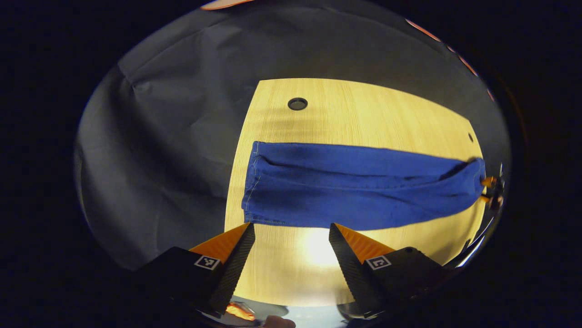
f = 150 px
Given the point at (393,127) and the point at (310,240), the farther one from the lens is the point at (393,127).
The point at (174,202) is at a depth of 16.2 in.
The range from the camera to the point at (393,127) is 11.9 in.
Along the camera's viewing axis, the point at (298,107) is 14.0 in out.
